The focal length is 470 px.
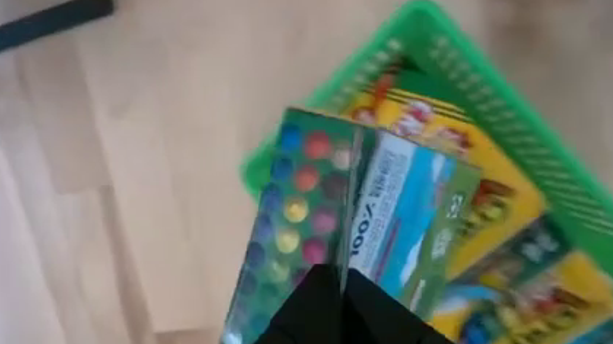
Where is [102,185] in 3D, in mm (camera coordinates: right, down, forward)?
(-137, 9, 311)

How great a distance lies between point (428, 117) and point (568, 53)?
0.073 m

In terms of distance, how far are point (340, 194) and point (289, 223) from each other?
0.014 m

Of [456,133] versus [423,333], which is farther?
[456,133]

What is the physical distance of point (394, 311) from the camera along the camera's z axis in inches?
3.16

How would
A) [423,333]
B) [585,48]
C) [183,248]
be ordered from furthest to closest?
1. [183,248]
2. [585,48]
3. [423,333]

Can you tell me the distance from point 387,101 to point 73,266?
0.243 meters

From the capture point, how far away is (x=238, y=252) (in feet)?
0.971

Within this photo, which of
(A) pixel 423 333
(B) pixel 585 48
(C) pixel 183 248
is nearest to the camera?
(A) pixel 423 333

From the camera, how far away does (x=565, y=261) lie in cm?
25.6

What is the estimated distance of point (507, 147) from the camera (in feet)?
0.822

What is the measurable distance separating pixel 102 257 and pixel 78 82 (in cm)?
11.9

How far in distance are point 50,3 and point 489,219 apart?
0.977 ft

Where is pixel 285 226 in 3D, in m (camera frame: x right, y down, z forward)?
(-0.005, 0.014, 0.117)

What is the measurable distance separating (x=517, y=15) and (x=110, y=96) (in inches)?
9.43

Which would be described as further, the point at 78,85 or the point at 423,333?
the point at 78,85

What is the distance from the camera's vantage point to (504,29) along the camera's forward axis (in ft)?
0.816

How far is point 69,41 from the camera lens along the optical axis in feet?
0.991

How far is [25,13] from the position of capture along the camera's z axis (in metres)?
0.305

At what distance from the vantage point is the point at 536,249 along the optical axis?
0.847 ft

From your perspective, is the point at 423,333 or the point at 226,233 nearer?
the point at 423,333

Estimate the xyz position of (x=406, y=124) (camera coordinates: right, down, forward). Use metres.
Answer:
(0.054, -0.025, 0.263)

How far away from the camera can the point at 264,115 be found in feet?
0.923
